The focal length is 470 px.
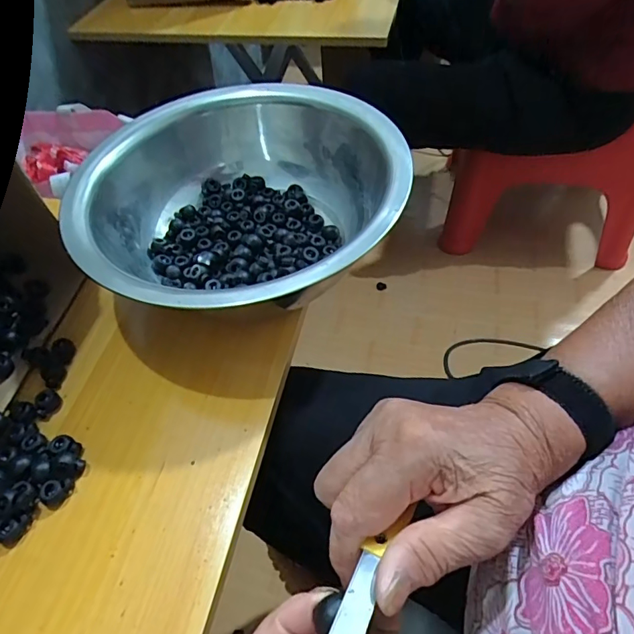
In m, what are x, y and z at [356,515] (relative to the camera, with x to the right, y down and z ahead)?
(0.018, 0.087, 0.209)

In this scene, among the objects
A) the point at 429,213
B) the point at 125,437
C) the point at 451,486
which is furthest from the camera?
the point at 429,213

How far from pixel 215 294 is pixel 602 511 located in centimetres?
24.9

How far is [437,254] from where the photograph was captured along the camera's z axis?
114.1 cm

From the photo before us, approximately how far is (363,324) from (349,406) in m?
0.66

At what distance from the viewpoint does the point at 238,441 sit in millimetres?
356

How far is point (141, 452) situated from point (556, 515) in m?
0.28

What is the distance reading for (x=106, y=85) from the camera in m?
1.02

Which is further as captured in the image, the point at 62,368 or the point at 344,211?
the point at 344,211

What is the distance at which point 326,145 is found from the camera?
1.595 feet

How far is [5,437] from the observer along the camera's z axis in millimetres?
365

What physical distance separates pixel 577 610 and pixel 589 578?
1.4 centimetres

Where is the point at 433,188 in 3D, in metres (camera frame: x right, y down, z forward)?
(0.318, -0.349, 1.290)

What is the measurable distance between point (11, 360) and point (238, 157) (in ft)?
0.94

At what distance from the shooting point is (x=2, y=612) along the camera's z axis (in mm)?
302

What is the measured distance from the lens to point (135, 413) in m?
0.38

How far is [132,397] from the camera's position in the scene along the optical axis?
0.39 meters

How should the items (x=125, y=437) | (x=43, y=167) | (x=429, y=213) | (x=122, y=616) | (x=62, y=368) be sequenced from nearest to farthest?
(x=122, y=616), (x=125, y=437), (x=62, y=368), (x=43, y=167), (x=429, y=213)

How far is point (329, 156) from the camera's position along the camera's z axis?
1.607ft

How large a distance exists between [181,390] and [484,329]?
0.77 m

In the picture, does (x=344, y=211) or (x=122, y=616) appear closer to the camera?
(x=122, y=616)

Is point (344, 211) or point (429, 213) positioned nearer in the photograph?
point (344, 211)

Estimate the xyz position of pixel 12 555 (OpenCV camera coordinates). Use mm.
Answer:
(-207, 162, 322)
